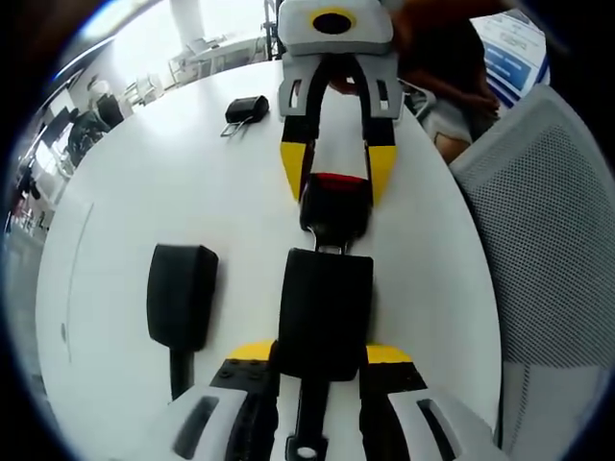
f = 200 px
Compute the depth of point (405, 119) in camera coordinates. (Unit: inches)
Somewhere near 8.6 inches.

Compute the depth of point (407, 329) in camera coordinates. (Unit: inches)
Somewhere near 4.8 inches.

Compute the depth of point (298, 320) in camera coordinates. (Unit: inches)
Somewhere near 3.8 inches.

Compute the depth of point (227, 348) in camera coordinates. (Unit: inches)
Somewhere near 4.6 inches.

